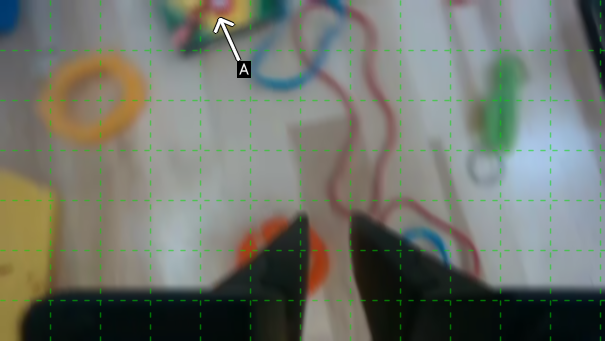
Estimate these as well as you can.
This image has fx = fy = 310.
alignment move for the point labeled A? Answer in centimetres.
Left by 6 centimeters; up by 8 centimeters
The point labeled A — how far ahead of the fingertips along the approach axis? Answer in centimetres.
10 centimeters
